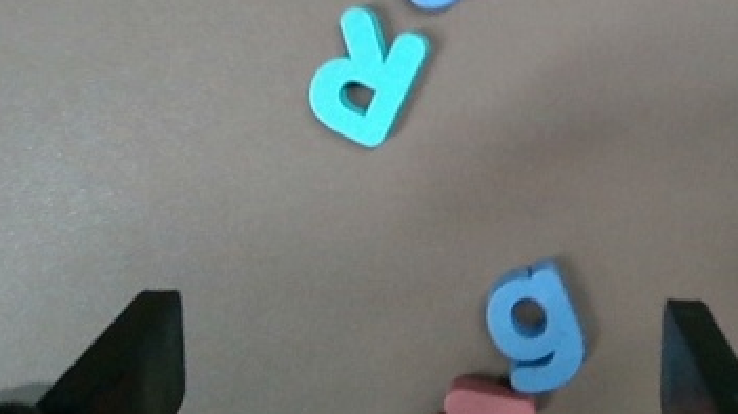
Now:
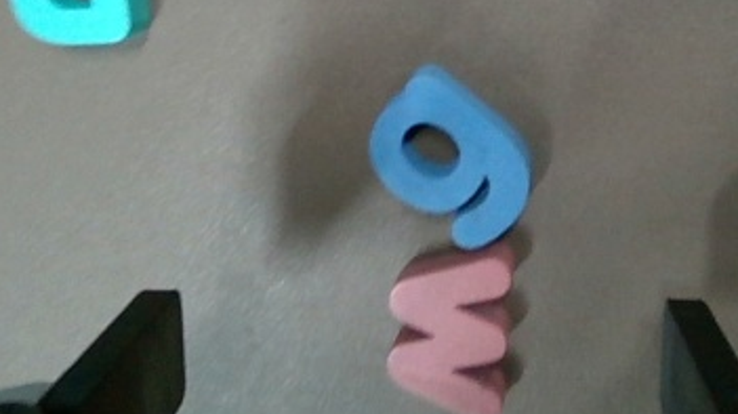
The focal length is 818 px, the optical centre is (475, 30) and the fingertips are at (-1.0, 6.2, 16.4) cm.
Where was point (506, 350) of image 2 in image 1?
out of view
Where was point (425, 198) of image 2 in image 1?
[508, 345]
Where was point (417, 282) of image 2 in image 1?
[470, 395]
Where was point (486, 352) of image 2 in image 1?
out of view
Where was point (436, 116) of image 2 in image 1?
[544, 299]
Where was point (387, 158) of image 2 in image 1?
[501, 309]
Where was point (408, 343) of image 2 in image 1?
out of view
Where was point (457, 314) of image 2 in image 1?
out of view
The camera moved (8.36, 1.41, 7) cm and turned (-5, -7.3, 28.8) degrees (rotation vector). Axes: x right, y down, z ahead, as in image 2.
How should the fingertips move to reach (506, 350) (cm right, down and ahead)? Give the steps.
Match in image 1: out of view, so can't triangulate
Estimated depth ~ 16.9 cm
Right of the camera = (x - centre x) * depth / focal length = (506 - 475) * 16.9 / 818 = 0.6 cm
Down from the camera = (y - centre y) * depth / focal length = (350 - 30) * 16.9 / 818 = 6.6 cm
Offset = (right, down, depth) - fingertips = (0.6, 6.6, 16.9) - (-1.0, 6.2, 16.4) = (1.6, 0.4, 0.5) cm
Between the fingers? yes
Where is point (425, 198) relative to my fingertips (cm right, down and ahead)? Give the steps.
Match in image 1: (508, 345)
Lens distortion: small
With the camera's turn undone = (508, 345) rotated by (5, 7.3, -28.8) degrees = (738, 195)
Disparity in x = 738 - 425 = 313 px
Pixels from centre = 738 - 475 = 263 px
Depth = (focal length * move right - pixels from centre * move ahead) / disparity = (818 * 8.36 - 263 * 7) / 313 = (6838.48 - 1841) / 313 = 4997.48 / 313 = 16.0 cm
Right of the camera = (x - centre x) * depth / focal length = (425 - 475) * 16.0 / 818 = -1.0 cm
Down from the camera = (y - centre y) * depth / focal length = (198 - 30) * 16.0 / 818 = 3.3 cm
Offset = (right, down, depth) - fingertips = (-1.0, 3.3, 16.0) - (-1.0, 6.2, 16.4) = (0.0, -2.9, -0.4) cm
Between the fingers? no
